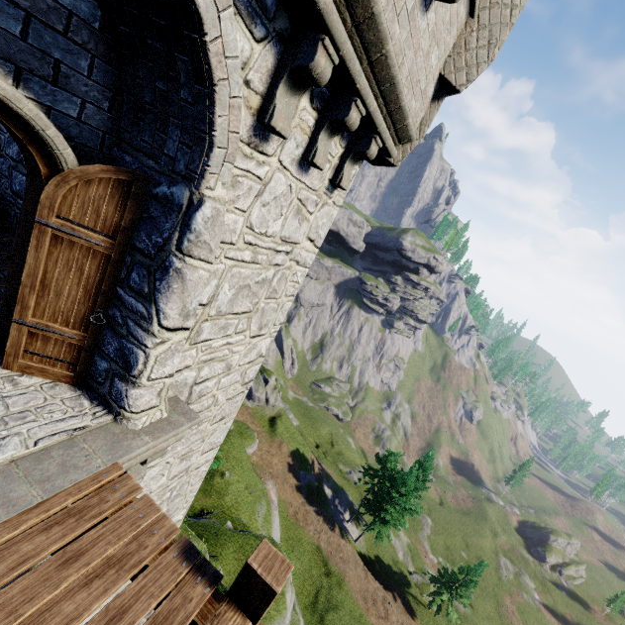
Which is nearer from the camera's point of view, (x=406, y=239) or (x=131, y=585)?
(x=131, y=585)

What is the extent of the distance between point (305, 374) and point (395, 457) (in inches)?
1523

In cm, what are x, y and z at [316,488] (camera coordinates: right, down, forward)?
(49, 2325, 4177)

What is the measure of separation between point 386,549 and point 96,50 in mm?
55221

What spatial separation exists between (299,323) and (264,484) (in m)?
49.6

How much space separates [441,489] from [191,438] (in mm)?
80770

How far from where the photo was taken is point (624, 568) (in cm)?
7595

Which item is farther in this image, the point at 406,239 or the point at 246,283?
the point at 406,239

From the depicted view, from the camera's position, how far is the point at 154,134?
3.03 metres

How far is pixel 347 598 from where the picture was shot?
106 feet

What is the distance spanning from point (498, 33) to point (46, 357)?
7.64m

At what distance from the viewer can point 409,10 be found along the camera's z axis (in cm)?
331

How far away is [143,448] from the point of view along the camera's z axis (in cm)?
355

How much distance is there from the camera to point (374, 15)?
284cm

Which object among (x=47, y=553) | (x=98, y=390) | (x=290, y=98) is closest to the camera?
(x=47, y=553)

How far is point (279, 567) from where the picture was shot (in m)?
2.65

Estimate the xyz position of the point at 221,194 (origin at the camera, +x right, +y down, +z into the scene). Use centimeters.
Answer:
(-88, -114, 306)

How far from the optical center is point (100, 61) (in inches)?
113

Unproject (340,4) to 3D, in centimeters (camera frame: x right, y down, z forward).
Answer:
(23, -257, 265)

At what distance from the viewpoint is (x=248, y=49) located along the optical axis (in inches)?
102

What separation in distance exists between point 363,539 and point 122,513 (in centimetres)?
4891

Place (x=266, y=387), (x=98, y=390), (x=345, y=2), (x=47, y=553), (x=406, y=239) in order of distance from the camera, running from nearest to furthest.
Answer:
(x=47, y=553) < (x=345, y=2) < (x=98, y=390) < (x=266, y=387) < (x=406, y=239)
